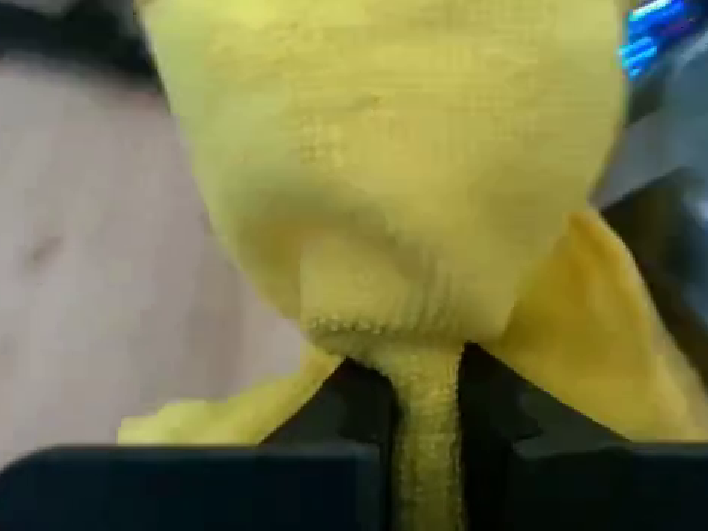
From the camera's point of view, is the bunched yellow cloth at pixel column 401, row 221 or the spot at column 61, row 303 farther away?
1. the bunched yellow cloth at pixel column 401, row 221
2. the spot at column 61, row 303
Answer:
2
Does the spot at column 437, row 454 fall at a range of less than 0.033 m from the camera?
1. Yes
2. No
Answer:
2
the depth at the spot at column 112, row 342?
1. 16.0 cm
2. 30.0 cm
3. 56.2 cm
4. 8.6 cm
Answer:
2
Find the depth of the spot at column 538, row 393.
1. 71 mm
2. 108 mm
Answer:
1
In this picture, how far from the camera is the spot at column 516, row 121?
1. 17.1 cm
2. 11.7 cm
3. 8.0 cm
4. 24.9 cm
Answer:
3
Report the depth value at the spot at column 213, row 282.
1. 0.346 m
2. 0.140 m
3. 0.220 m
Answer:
1
